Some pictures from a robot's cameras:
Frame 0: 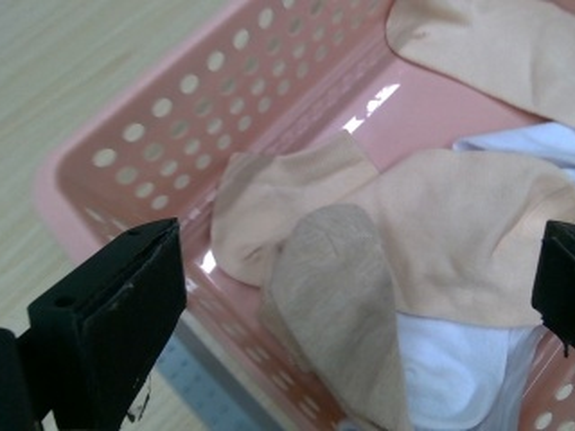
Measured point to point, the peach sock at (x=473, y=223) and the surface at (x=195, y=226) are 14.1 centimeters apart.
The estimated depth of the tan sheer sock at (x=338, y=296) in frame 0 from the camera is 14.0 centimeters.
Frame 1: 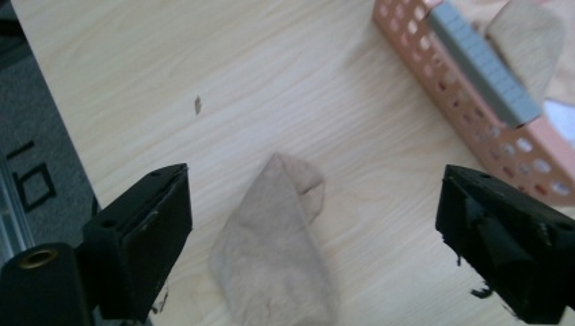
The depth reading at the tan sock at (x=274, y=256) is 22.5 centimeters.
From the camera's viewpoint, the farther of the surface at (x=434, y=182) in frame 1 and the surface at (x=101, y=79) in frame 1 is the surface at (x=101, y=79) in frame 1.
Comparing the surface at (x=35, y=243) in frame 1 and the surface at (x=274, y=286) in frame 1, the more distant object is the surface at (x=35, y=243) in frame 1.
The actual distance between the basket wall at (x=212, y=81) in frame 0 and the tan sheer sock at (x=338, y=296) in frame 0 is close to 10.7 centimeters.
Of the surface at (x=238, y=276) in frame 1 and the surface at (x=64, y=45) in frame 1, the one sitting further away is the surface at (x=64, y=45) in frame 1.
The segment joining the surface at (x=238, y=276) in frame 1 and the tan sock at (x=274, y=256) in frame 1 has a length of 3.2 centimeters.
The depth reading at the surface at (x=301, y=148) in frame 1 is 23.8 centimeters.
